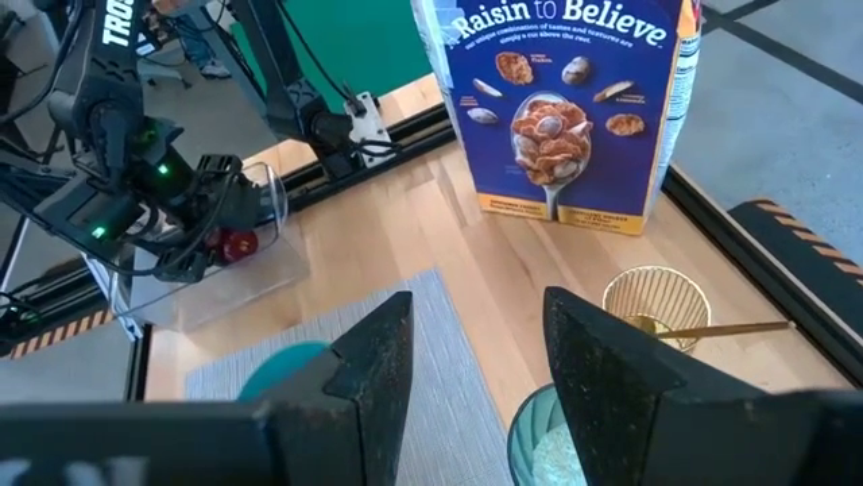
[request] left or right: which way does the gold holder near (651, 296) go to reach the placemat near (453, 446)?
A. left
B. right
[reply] A
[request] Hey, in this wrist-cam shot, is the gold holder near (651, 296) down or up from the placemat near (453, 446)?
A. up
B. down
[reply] A
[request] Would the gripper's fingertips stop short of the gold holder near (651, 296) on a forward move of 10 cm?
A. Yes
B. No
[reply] A
